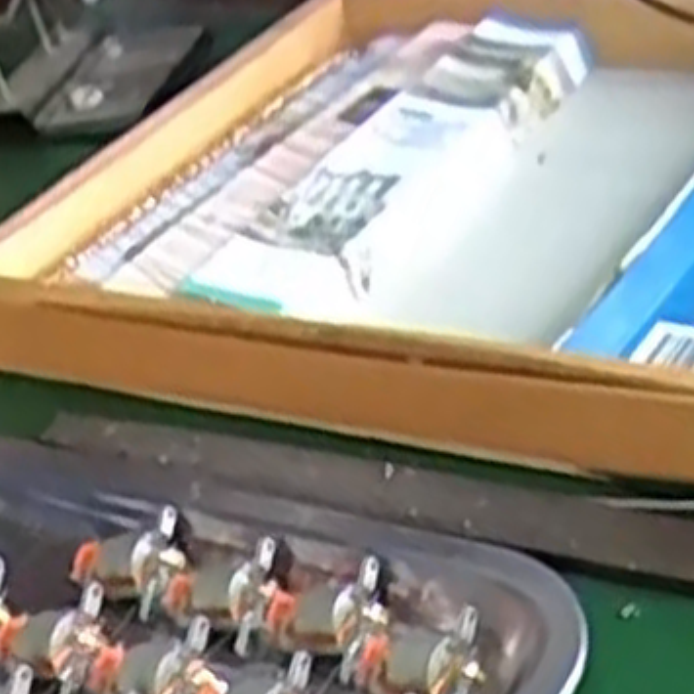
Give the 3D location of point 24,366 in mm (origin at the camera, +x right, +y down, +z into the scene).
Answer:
(-121, 8, 554)

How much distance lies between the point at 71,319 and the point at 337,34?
292 mm

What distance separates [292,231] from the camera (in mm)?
564

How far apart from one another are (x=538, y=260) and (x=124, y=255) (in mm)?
168

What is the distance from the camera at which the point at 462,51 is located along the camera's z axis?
0.693 meters

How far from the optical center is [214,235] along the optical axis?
1.872 ft

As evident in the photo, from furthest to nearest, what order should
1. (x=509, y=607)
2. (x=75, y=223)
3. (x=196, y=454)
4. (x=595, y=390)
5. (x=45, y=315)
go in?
(x=75, y=223)
(x=45, y=315)
(x=196, y=454)
(x=595, y=390)
(x=509, y=607)

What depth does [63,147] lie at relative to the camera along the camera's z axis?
772 mm

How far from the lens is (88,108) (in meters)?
0.785

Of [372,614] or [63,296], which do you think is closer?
[372,614]

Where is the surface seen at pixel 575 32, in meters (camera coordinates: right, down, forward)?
(0.109, -0.150, 0.691)

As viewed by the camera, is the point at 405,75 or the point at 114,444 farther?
the point at 405,75

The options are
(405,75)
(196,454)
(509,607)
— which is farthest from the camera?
(405,75)

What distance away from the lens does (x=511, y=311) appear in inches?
24.04

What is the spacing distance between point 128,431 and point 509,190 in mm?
206

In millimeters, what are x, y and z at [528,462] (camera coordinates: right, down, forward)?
(56, 36, 443)

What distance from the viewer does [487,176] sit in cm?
61.9

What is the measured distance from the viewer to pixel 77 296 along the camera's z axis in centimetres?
52.8

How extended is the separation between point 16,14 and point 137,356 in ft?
1.179

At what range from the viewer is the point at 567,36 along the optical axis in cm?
69.3

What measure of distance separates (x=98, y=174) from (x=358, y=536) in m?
0.259

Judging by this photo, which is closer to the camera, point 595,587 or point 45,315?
point 595,587

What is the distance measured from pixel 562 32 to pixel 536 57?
18mm
